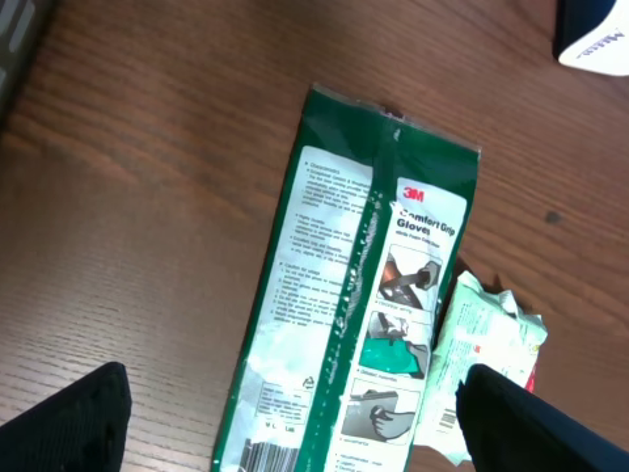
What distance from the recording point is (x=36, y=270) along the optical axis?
244mm

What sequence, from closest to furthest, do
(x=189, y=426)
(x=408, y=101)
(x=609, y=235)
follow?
(x=189, y=426) → (x=408, y=101) → (x=609, y=235)

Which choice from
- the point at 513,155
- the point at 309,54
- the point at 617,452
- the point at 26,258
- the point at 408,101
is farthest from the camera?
the point at 513,155

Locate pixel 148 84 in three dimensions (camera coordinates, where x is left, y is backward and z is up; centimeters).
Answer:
(10.5, -26.3, 9.6)

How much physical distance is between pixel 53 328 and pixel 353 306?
0.620ft

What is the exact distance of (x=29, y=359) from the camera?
0.800 ft

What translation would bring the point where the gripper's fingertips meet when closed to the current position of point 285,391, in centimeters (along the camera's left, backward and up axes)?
(1.4, -18.4, -6.8)

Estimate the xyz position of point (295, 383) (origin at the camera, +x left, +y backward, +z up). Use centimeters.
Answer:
(1.3, -28.0, -9.7)

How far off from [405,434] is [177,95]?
274 mm

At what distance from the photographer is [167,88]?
26.6cm

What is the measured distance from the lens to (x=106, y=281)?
256 mm

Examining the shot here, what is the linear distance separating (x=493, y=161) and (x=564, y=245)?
9.7 centimetres

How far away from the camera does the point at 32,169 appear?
0.243m

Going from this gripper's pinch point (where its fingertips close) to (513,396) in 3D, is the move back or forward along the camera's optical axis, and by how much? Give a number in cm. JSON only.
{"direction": "back", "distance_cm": 1.8}

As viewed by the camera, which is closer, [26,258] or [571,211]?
[26,258]

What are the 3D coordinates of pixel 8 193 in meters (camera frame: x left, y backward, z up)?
(0.180, -0.239, 0.025)

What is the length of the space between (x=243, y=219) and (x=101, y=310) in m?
0.105

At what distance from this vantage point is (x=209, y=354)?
0.276 m

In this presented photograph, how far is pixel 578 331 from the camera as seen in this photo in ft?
1.215

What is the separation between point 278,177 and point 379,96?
9.7 cm

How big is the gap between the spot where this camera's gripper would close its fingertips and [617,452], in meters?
0.059

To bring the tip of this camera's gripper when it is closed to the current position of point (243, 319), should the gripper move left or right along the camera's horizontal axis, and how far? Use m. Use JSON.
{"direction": "left", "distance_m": 0.042}

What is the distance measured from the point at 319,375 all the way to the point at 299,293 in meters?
0.057

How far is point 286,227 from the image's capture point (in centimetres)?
28.2

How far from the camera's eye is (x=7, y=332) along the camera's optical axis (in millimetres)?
240

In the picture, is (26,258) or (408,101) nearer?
(26,258)
